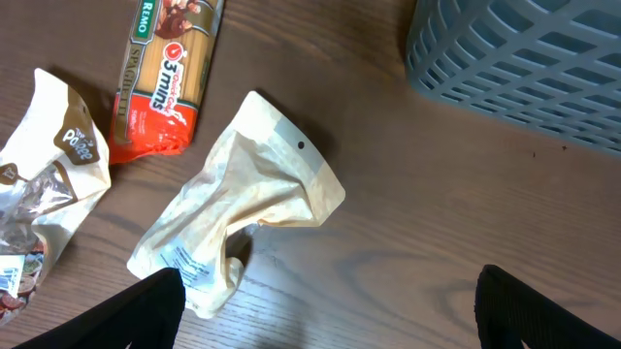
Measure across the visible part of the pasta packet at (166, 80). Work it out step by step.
True size ≈ 7.8 cm
Opposite edges: (123, 71), (204, 89)
Size in the image = √((204 − 123)² + (89 − 71)²) = 83 px
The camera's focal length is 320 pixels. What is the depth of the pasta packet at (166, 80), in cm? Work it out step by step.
Distance = focal length × true size / size in the image = 320 × 7.8 / 83 = 30.1 cm
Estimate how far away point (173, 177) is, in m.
0.336
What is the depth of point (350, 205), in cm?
34.6
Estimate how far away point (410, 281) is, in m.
0.345
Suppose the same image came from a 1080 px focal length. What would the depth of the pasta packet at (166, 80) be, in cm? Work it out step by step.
Distance = focal length × true size / size in the image = 1080 × 7.8 / 83 = 101.5 cm
